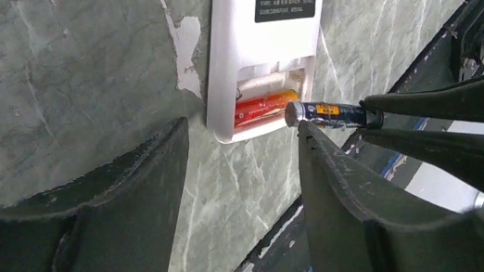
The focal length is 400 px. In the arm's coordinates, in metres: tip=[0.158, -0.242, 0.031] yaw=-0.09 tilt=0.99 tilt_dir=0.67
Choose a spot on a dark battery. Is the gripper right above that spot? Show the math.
Dark battery: pixel (329, 115)
Spot straight below the gripper: (222, 120)
Gap right in the picture ≈ 0.028 m
Gap up in the picture ≈ 0.002 m
Picture right, in the arm's axes = (cos(yaw), sin(yaw)) = (cos(-0.09), sin(-0.09)) = (0.996, -0.090)
Picture up, in the arm's axes = (-sin(yaw), cos(yaw)) = (0.090, 0.996)
Move = gap right × picture right + gap up × picture up = 0.028 × (0.996, -0.090) + 0.002 × (0.090, 0.996) = (0.028, -0.001) m
Target = tip + move = (0.158, -0.242) + (0.028, -0.001) = (0.186, -0.243) m
Distance to move = √(0.028² + (-0.001)²) = 0.028 m
Lined up (within 0.02 m)? 0.028 ≥ 0.02, so no
